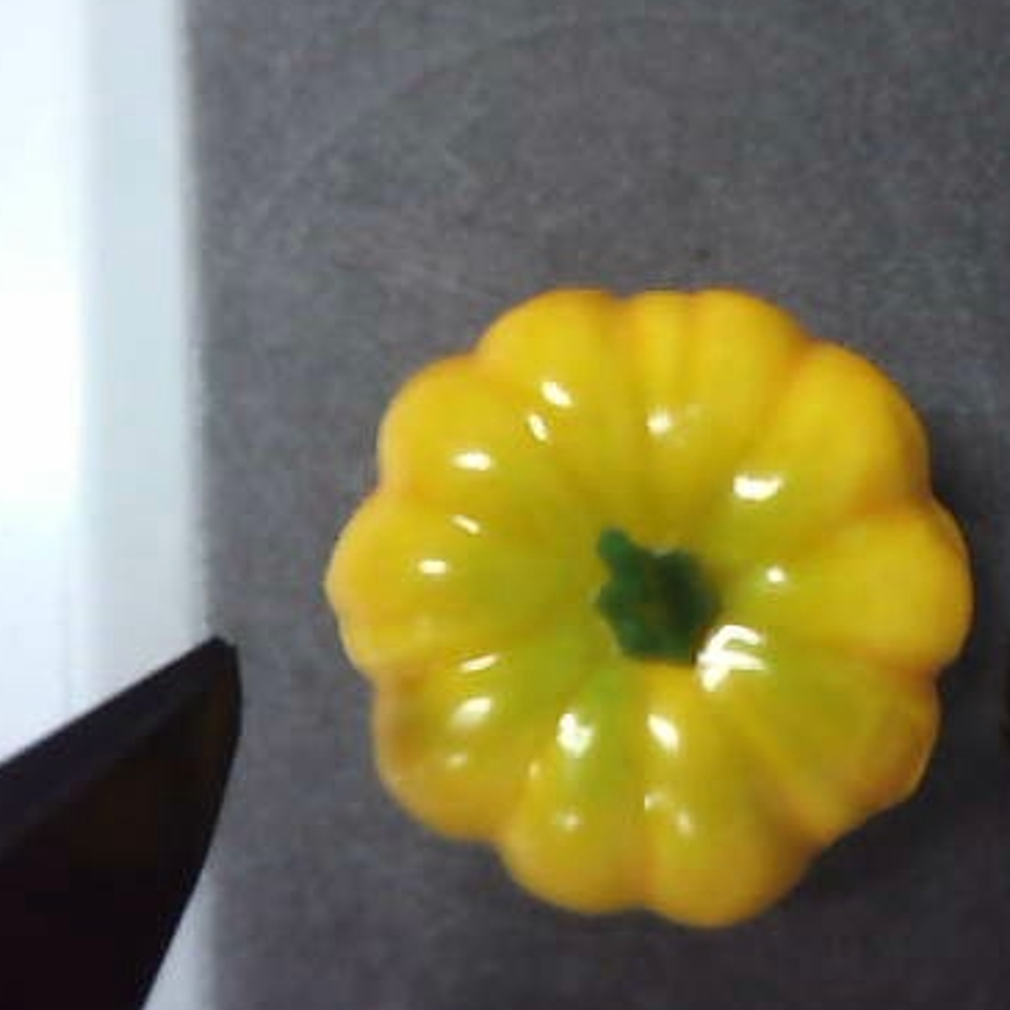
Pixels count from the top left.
In reality, the pumpkin is 0.07 meters wide.
